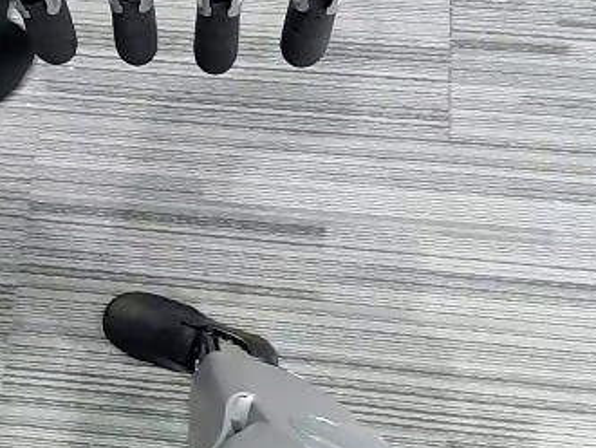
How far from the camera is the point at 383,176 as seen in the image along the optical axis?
0.634m

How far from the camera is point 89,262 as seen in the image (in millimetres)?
572

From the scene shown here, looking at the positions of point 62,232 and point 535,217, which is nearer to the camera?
point 62,232

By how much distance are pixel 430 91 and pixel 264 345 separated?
32.5 cm

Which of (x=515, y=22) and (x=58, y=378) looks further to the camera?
(x=515, y=22)

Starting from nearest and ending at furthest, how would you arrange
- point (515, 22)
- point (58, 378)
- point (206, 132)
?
point (58, 378) → point (206, 132) → point (515, 22)

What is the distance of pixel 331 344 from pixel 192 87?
307 mm

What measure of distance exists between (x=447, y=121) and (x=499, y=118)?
5.4 cm

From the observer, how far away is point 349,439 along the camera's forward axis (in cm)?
31.7

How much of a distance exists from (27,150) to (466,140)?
471 millimetres

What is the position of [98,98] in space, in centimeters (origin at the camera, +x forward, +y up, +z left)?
(59.5, 13.9, 21.7)

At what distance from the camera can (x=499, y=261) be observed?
2.101 ft

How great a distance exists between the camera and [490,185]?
651mm

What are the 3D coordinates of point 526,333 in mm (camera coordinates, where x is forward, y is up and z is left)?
(634, -106, -218)

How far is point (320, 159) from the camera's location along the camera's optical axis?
62.6cm

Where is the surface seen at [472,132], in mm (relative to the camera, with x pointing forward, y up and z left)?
(656, 98, -179)

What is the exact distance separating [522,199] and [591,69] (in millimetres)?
164

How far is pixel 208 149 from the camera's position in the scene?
608 millimetres

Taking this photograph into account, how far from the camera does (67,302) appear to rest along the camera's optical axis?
0.564 meters

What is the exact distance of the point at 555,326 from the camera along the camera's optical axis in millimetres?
640

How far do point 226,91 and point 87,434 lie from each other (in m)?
0.387

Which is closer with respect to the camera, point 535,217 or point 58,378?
point 58,378

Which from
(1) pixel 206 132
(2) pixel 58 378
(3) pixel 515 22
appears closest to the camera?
(2) pixel 58 378
